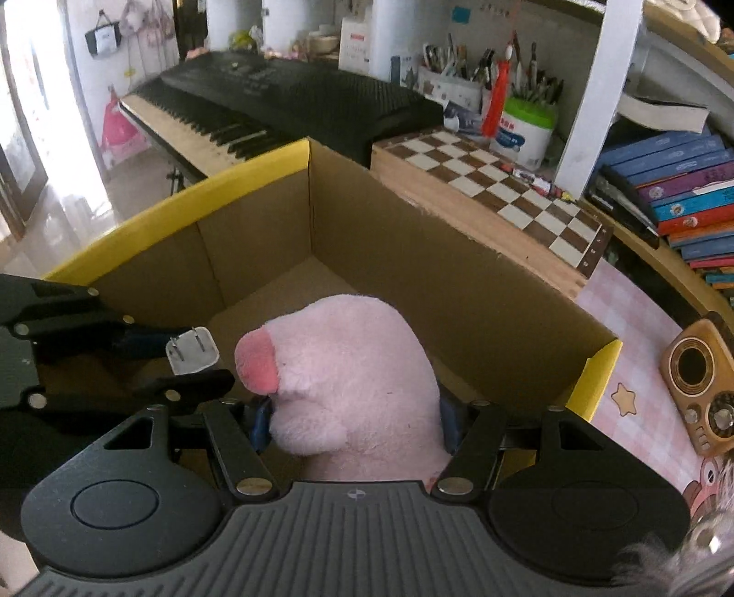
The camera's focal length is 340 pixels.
Going by depth from the camera, is the point at (127, 480) the nearer one relative to the pink plush toy located at (353, 381)? (yes/no)
Yes
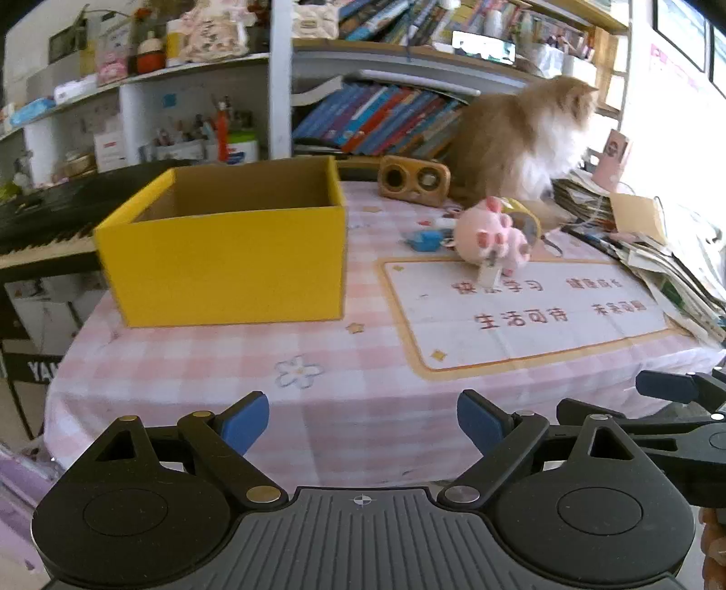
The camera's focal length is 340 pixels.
Going by depth from the camera, is the point at (472, 376) the nearer one relative to the point at (503, 202)? (yes/no)
Yes
